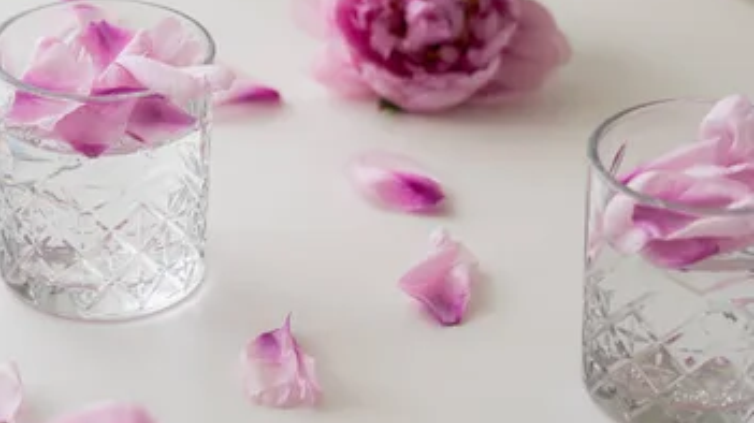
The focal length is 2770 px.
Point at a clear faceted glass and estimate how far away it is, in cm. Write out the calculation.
Position in the image: (99, 198)
Endpoints: (50, 5), (127, 316)
Span in pixels = √((127 - 50)² + (316 - 5)²) = 320 px
Real span ≈ 12.2 cm
Depth = focal length · real span / span in pixels = 2770 · 12.2 / 320 = 105.6 cm
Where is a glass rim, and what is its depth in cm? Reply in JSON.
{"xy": [84, 97], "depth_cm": 101.6}
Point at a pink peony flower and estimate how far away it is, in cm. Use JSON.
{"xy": [435, 1], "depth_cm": 119.3}
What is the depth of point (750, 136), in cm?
98.8
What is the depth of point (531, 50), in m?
1.224
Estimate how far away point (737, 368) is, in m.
0.994
